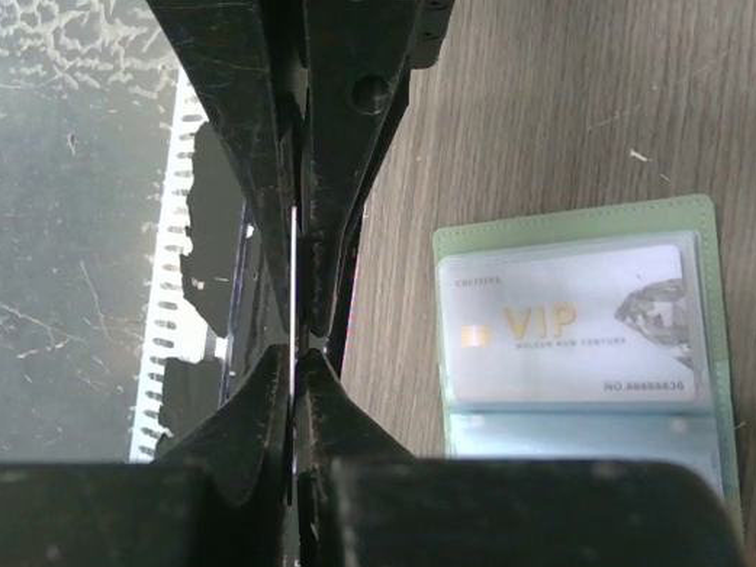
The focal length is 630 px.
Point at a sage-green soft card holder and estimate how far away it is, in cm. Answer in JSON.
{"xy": [675, 431], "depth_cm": 21.3}
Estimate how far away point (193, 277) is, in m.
0.354
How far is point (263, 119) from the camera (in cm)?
13.3
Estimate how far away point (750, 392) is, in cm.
21.0
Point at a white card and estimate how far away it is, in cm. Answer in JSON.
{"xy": [569, 322], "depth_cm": 23.3}
